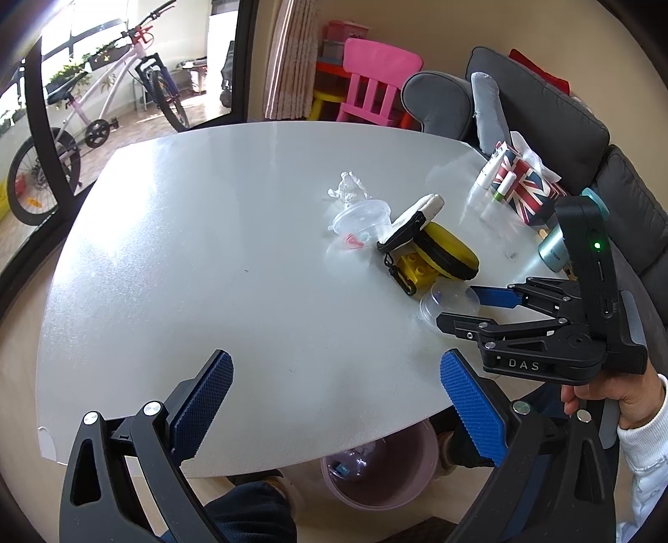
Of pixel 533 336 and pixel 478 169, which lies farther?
pixel 478 169

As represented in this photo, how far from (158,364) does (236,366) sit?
0.069 meters

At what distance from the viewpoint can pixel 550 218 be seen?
42.8 cm

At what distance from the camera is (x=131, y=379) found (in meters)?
0.147

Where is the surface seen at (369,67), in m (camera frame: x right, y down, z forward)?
(0.140, -0.950, 0.830)

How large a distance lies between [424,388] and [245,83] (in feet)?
5.239

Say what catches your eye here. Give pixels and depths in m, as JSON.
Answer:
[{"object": "pink bin", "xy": [380, 472], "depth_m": 0.474}, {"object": "crumpled wrapper", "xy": [349, 190], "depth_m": 0.281}, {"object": "yellow toy brick", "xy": [411, 265], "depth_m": 0.242}, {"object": "Union Jack box", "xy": [522, 188], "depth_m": 0.385}]

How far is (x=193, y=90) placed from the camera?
1589mm

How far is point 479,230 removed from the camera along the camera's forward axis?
0.341 meters

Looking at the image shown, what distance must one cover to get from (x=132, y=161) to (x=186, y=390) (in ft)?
1.476

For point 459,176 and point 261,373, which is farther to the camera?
point 459,176

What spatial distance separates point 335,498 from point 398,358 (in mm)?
502

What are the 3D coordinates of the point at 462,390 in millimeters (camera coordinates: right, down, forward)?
(51, 44, 89)

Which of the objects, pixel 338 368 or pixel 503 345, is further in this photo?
pixel 338 368

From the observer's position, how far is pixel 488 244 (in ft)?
1.068

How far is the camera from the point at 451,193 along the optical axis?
386 mm

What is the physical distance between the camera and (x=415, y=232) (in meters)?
0.210

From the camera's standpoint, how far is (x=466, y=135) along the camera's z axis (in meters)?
0.621
